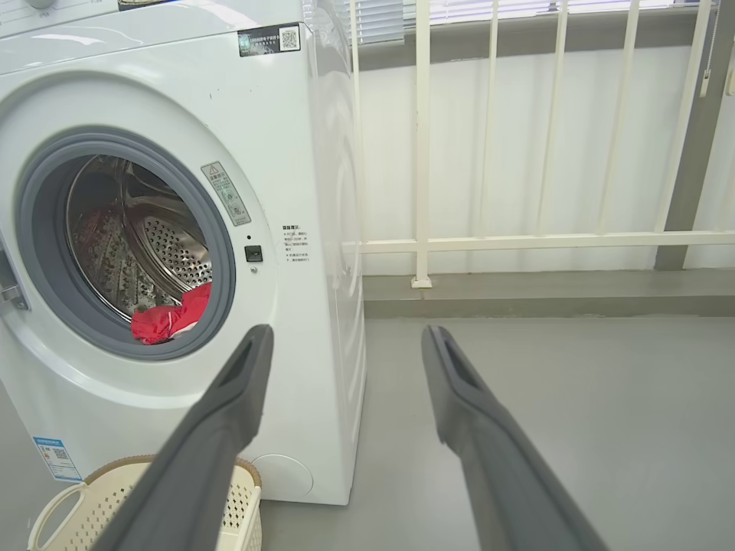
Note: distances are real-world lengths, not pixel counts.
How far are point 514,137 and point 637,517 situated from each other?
1.17 meters

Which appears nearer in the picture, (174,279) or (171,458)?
(171,458)

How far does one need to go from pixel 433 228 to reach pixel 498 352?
56.9cm

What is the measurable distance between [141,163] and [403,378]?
31.46 inches

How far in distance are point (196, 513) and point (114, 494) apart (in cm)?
71.6

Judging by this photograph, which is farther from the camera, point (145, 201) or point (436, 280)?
point (436, 280)

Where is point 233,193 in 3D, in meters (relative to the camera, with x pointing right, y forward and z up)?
(-0.171, 0.468, 0.103)

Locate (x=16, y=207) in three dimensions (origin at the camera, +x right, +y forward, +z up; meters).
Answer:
(-0.502, 0.491, 0.101)

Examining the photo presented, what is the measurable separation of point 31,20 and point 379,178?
1130 mm

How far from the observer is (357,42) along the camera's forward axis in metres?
1.26

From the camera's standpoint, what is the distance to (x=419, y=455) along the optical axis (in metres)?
0.75

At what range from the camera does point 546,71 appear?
130.6 cm

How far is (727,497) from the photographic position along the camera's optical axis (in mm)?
639

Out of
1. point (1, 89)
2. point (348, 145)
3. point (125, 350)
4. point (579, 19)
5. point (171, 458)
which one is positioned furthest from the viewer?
point (579, 19)

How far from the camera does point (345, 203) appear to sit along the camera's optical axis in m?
0.64

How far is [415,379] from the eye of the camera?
3.310ft

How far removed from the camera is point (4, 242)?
0.51m

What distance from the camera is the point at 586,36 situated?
125.8cm

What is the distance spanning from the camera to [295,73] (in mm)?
408

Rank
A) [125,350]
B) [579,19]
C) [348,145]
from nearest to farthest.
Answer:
[125,350], [348,145], [579,19]

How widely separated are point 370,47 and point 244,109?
1.09 metres

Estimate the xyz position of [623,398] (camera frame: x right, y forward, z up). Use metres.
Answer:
(0.607, 0.908, -0.293)
